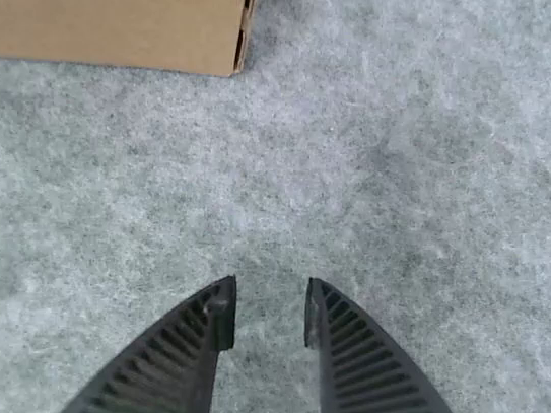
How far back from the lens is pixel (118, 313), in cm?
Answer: 14 cm.
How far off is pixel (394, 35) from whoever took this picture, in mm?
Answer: 181 mm.
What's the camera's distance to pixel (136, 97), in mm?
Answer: 160 mm.
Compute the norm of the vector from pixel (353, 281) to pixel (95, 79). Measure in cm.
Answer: 11 cm.
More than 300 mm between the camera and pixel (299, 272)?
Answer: No.
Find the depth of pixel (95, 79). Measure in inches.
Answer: 6 in.
